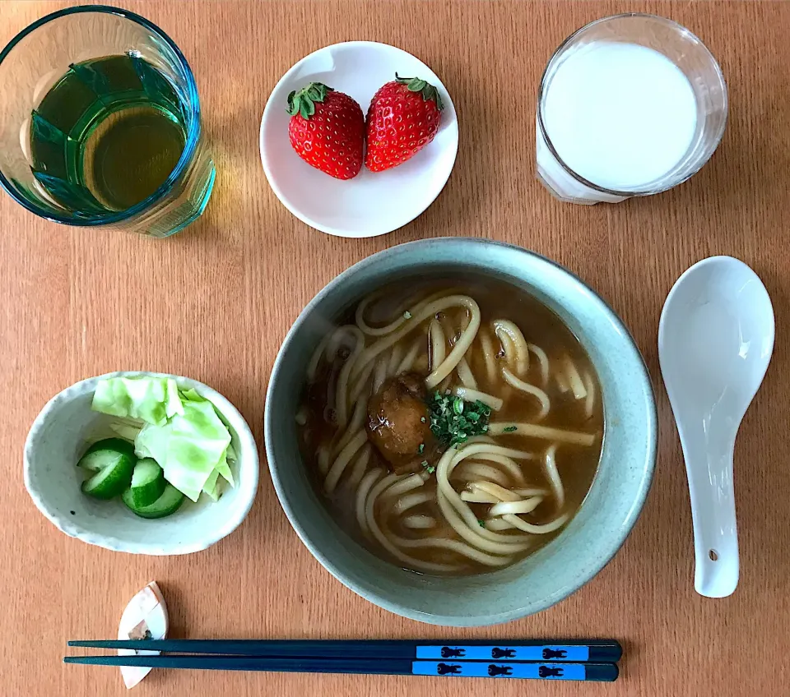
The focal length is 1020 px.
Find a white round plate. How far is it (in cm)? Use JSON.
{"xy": [368, 187], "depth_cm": 42.1}
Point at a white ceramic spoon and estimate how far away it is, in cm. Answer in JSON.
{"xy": [715, 394], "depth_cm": 41.7}
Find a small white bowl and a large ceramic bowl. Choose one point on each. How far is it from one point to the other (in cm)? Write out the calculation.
Small white bowl: at (113, 516), depth ≈ 40.9 cm
Large ceramic bowl: at (597, 505), depth ≈ 38.8 cm
Offset across the image ≈ 19.1 cm
Depth offset = 40.9 − 38.8 = 2.1 cm
Straight-line distance = √(offset across the image² + depth offset²) = √(19.1² + 2.1²) = 19.2 cm
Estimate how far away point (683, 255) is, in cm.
42.2
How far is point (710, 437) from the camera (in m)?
0.415
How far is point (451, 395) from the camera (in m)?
0.422
